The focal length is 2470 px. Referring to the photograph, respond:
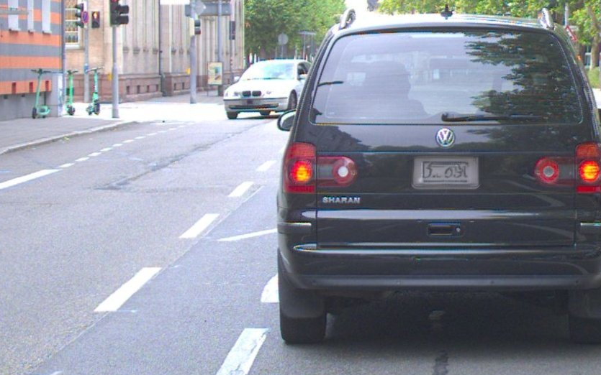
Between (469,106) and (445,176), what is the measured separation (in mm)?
360

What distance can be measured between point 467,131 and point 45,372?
2330 millimetres

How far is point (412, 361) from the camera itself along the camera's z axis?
12285 mm

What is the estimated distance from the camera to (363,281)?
12.0 metres

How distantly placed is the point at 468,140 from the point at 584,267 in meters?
0.83

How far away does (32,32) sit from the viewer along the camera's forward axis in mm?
55559

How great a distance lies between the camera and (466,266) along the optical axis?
11.9 metres

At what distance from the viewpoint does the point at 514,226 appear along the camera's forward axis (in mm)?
11897

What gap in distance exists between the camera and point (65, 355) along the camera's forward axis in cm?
1243

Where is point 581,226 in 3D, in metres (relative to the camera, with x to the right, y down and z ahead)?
(1.36, 0.19, 11.91)

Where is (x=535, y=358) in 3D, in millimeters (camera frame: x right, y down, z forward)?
(1176, 854, 12331)

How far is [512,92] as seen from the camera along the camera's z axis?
39.3 feet

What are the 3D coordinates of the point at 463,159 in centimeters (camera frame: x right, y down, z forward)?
(78, -13, 1185)

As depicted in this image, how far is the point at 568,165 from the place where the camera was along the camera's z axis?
1183cm

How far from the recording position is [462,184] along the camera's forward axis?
11.9 m

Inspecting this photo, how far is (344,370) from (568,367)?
1.10 meters
